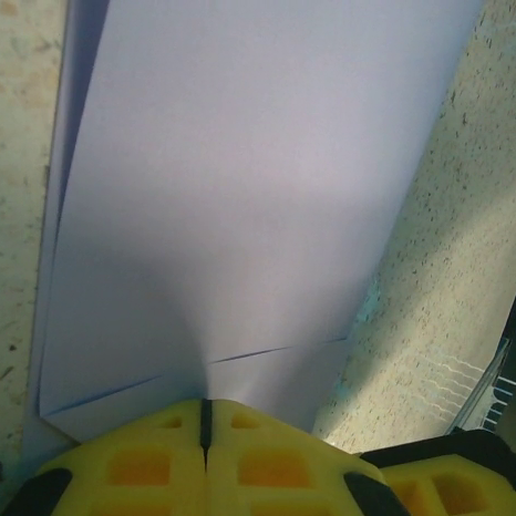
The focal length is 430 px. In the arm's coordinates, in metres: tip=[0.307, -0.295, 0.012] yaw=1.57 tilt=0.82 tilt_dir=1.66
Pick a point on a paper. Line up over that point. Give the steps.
Paper: pixel (253, 135)
Spot straight below the gripper: (197, 417)
Offset right in the picture ≈ 0.013 m
Offset up in the picture ≈ 0.059 m
Picture right, in the arm's axes = (cos(yaw), sin(yaw)) = (cos(1.57), sin(1.57)) = (0.001, 1.000)
Picture up, in the arm's axes = (-sin(yaw), cos(yaw)) = (-1.000, 0.001)
Move = offset right × picture right + offset up × picture up = 0.013 × (0.001, 1.000) + 0.059 × (-1.000, 0.001) = (-0.059, 0.013) m
New position = tip + move = (0.307, -0.295) + (-0.059, 0.013) = (0.248, -0.282) m
Distance to move = √((-0.059)² + 0.013²) = 0.060 m
Lined up before the move (within 0.02 m)? 0.060 ≥ 0.02, so no
